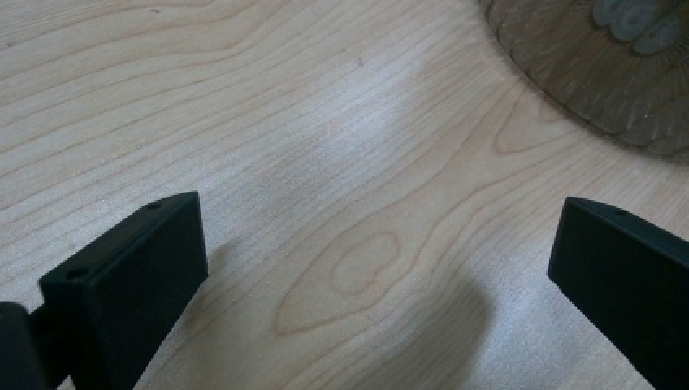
The point at (x=26, y=121) has a depth from the camera of 11.1cm.
The distance from the camera to the point at (x=460, y=203) is 11.9cm.
Measured from the camera, the farther of the point at (x=537, y=88) and the point at (x=574, y=59) is the point at (x=537, y=88).
From the viewpoint of this photo, the point at (x=345, y=257) is 10.6cm away.
Of the two, the point at (x=272, y=332) and the point at (x=403, y=155), the one nearest the camera is the point at (x=272, y=332).
